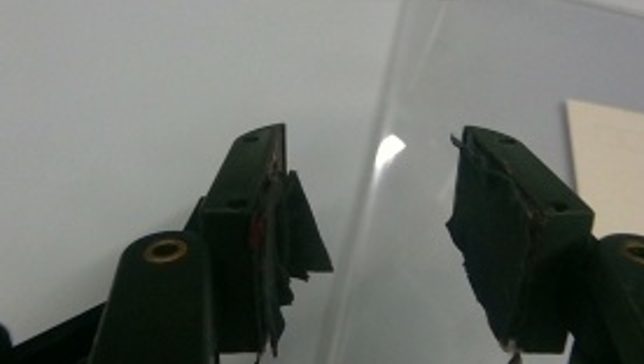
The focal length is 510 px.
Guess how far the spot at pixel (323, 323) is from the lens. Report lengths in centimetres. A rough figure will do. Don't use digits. Fifteen centimetres
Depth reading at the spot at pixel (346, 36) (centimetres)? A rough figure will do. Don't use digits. Twenty-one centimetres
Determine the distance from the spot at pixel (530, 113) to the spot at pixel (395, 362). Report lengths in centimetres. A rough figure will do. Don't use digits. Eleven centimetres
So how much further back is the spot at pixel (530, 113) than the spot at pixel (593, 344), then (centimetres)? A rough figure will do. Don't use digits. Twelve centimetres
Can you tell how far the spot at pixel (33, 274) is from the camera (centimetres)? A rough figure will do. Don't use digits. Fifteen centimetres
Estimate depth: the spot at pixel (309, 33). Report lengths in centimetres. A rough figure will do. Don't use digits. Twenty-one centimetres
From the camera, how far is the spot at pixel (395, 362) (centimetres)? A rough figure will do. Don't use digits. Fourteen centimetres
